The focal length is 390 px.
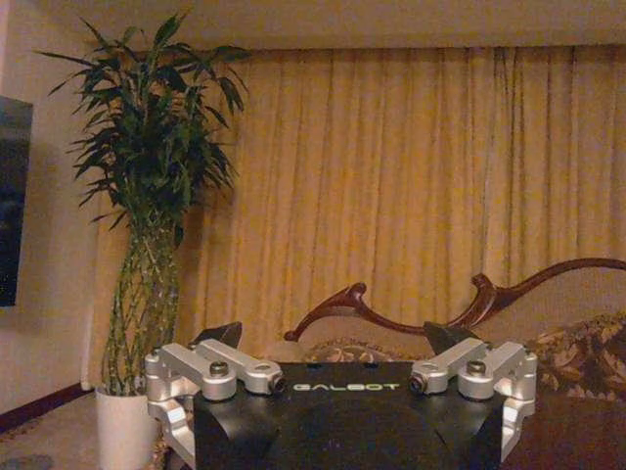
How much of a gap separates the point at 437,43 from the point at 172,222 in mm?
1836

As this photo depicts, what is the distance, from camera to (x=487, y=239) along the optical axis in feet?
7.362

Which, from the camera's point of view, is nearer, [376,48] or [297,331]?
[297,331]

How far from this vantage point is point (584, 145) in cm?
221.1

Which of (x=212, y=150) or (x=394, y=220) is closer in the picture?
(x=212, y=150)

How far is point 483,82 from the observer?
229.2 centimetres

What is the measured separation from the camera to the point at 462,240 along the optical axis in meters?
2.245

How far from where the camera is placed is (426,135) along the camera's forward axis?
7.644ft

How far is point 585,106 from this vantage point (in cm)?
222.4

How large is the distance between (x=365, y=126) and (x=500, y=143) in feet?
2.636

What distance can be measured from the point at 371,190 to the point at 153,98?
1.330 m

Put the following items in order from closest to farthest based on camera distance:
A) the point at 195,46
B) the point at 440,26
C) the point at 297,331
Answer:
the point at 297,331 → the point at 440,26 → the point at 195,46

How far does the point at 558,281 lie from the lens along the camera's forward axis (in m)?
1.688

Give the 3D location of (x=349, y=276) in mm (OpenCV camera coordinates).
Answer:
(210, 222, 2347)

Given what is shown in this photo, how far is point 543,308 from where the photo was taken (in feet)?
5.406

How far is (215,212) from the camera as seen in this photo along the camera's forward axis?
247.1cm

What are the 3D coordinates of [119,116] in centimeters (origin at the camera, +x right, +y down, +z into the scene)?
(-90.7, -57.6, 177.7)

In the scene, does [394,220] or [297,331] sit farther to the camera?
[394,220]

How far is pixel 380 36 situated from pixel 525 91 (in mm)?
922

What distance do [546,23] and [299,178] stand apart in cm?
156.3

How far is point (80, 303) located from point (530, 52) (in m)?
3.203

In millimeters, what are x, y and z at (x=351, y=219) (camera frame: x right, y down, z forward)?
(223, -124, 2362)

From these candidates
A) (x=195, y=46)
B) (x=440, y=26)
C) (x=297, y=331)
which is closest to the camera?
(x=297, y=331)
